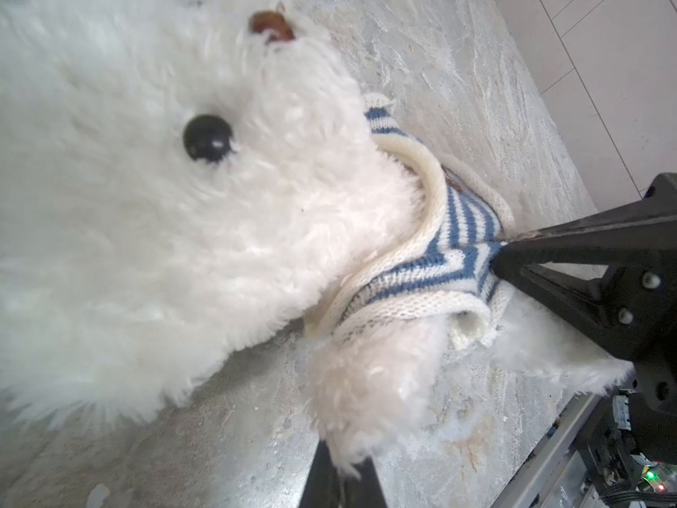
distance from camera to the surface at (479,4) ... 54.2 centimetres
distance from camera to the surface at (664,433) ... 27.9 centimetres
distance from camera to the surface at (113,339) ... 9.0 centimetres
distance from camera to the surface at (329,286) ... 11.5 centimetres
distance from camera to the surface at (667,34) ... 47.4 centimetres
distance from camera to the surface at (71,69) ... 8.9 centimetres
